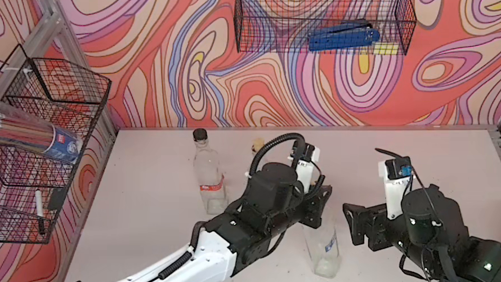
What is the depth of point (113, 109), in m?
1.211
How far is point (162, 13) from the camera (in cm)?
99.1
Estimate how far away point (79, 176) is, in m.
1.091
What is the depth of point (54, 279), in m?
0.973
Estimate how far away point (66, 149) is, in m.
0.774
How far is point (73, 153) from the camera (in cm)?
78.6
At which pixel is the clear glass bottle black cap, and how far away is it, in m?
(205, 159), 0.890 m
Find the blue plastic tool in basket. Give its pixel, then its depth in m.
(363, 32), 0.879 m
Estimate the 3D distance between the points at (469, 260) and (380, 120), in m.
0.762
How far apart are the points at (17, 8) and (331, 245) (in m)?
0.808
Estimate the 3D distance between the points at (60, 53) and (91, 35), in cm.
8.7
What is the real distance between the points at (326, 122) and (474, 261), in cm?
79.6
